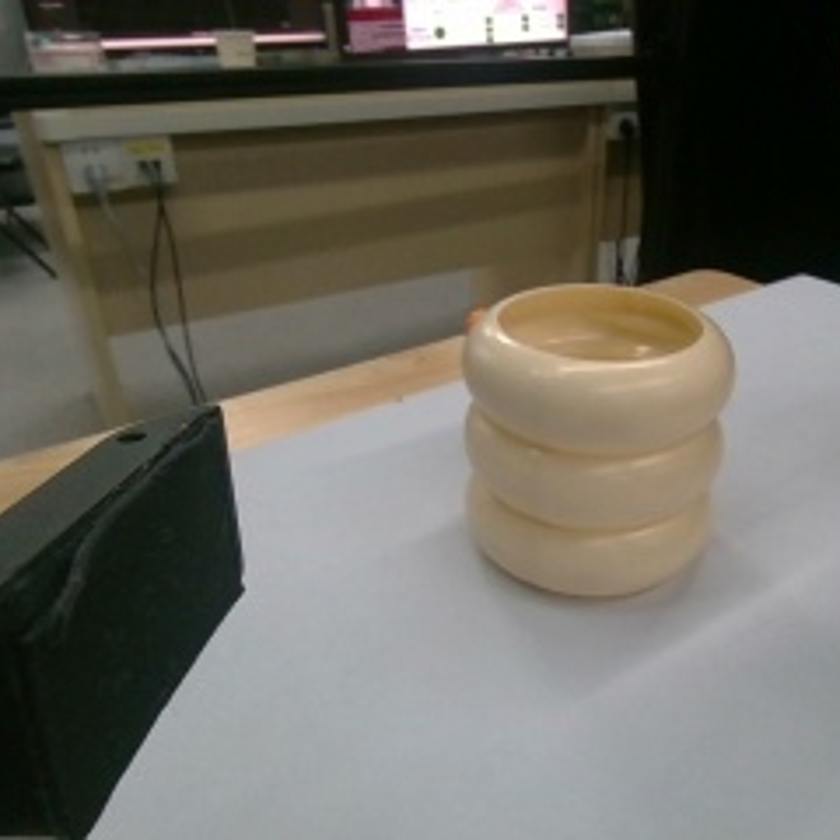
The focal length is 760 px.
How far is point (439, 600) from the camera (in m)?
0.299
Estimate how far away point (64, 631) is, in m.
0.061
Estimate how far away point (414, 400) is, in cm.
44.6
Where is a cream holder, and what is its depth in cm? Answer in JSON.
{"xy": [596, 365], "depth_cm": 25.7}
